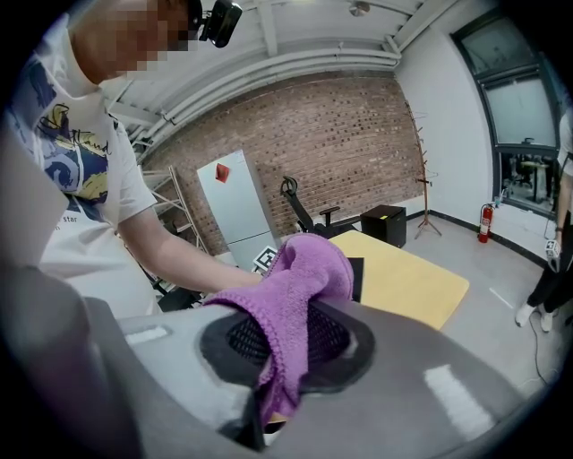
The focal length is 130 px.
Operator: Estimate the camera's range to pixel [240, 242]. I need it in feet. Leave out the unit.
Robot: 4.4
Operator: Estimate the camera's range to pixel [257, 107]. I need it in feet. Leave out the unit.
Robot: 4.5
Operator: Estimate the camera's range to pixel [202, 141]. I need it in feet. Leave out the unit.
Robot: 4.9
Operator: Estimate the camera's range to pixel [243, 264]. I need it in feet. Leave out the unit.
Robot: 4.7
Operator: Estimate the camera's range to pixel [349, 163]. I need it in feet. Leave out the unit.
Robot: 5.3
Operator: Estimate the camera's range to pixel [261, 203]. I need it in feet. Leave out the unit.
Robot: 4.3
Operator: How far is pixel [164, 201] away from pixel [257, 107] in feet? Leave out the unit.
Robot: 6.4
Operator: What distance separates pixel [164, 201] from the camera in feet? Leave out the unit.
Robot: 5.5
